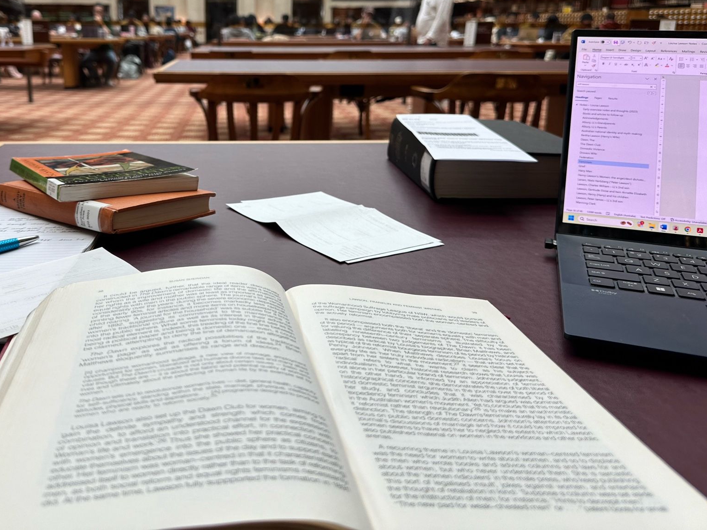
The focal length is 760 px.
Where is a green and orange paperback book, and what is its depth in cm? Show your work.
Pixel: (103, 174)
Opposite edges: (9, 168), (197, 178)
Span in pixels = √((197 − 9)² + (178 − 168)²) = 188 px
Physical span ≈ 20.3 cm
Distance from the camera = focal length × physical span / span in pixels = 760 × 20.3 / 188 = 82.1 cm
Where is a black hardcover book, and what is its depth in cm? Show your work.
Pixel: (481, 169)
Opposite edges: (387, 158), (559, 167)
Span in pixels = √((559 − 387)² + (167 − 158)²) = 172 px
Physical span ≈ 20.7 cm
Distance from the camera = focal length × physical span / span in pixels = 760 × 20.7 / 172 = 91.5 cm
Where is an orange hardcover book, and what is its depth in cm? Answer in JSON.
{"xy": [106, 207], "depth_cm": 74.9}
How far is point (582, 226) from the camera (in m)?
0.750
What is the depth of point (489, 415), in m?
0.509
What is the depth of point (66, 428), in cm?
46.6
